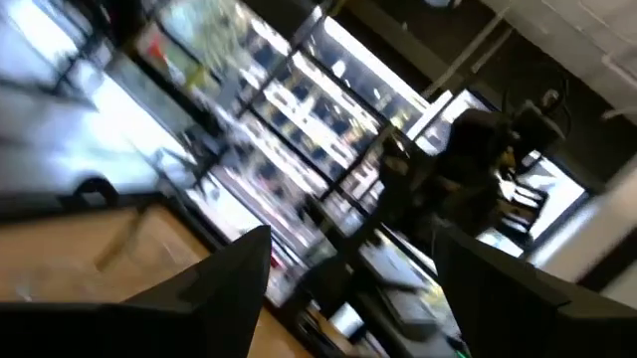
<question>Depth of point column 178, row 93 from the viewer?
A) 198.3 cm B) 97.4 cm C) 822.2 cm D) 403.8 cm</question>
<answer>A</answer>
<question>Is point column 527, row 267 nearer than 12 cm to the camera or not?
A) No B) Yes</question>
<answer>B</answer>
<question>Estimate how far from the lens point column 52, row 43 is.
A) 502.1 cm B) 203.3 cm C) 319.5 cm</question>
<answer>C</answer>
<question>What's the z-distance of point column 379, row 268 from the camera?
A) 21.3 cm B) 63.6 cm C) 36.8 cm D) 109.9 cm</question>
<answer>D</answer>
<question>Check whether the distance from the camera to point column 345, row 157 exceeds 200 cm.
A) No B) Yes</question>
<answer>B</answer>
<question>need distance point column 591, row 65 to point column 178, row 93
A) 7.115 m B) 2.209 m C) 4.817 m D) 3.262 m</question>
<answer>D</answer>
